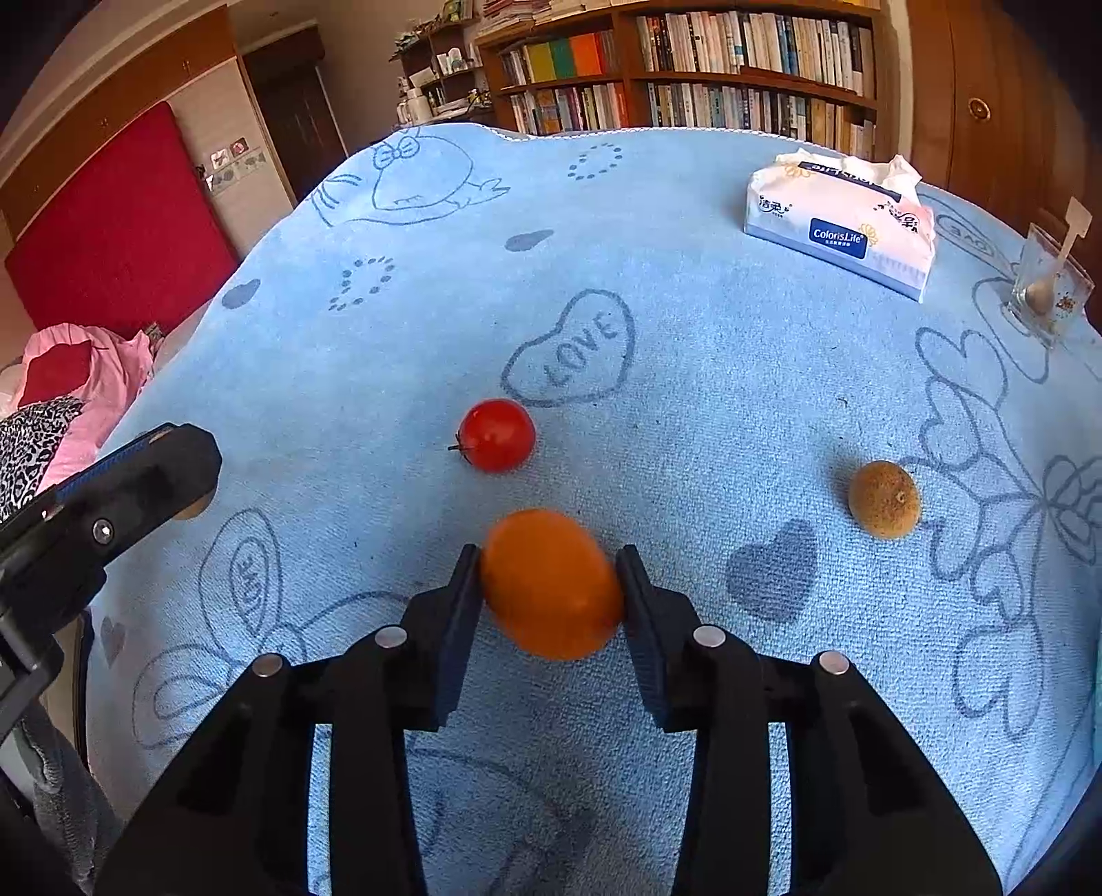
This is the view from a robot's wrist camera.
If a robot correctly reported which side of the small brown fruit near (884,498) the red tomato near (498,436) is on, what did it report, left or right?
left
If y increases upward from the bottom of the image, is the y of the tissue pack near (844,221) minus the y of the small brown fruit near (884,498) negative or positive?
positive
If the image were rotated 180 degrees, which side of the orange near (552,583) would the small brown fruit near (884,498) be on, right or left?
left
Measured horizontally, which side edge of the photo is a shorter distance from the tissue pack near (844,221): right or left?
right
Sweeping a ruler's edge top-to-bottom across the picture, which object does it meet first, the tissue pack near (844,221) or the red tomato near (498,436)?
the tissue pack
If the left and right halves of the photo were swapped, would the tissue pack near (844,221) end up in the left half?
yes
